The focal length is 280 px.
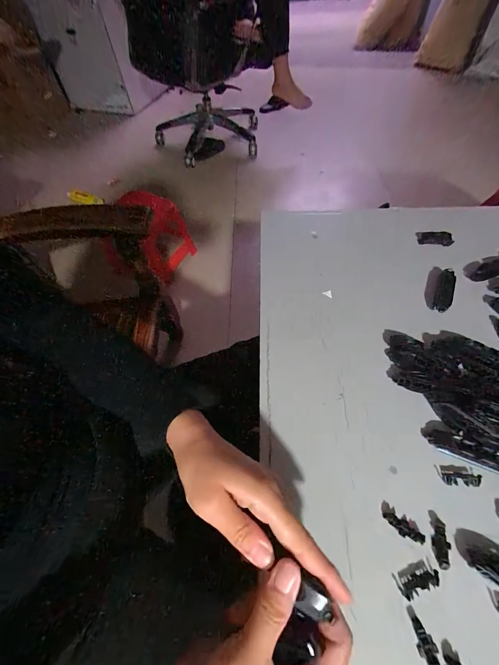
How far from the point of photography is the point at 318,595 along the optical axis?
175 mm

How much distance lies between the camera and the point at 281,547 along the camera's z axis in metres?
0.19

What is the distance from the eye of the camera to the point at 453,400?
0.997 feet

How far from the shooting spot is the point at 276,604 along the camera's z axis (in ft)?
0.55

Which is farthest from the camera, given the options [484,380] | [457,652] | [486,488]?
[484,380]

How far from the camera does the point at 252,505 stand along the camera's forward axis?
0.20 metres

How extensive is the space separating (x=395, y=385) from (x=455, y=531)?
14.1cm

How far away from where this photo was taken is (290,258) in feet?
1.73

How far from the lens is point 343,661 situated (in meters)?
0.17

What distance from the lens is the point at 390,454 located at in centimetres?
29.5

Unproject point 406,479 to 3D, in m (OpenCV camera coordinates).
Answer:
(0.155, 0.146, 0.282)

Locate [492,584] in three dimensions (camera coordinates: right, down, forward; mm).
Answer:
(201, 208, 235)

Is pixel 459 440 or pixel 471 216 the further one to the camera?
pixel 471 216

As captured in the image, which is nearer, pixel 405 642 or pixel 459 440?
pixel 405 642

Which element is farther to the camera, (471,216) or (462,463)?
(471,216)

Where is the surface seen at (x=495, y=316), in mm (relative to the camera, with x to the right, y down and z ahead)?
(329, -21, 380)

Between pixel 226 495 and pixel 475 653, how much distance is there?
231 mm

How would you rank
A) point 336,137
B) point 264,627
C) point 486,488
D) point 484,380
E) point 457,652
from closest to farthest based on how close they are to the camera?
point 264,627 → point 457,652 → point 486,488 → point 484,380 → point 336,137

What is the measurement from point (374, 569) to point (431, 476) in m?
0.10

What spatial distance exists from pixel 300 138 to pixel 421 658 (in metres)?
0.55

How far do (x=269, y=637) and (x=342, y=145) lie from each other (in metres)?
0.54

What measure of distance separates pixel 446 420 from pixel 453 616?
0.523ft

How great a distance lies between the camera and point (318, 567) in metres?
0.18
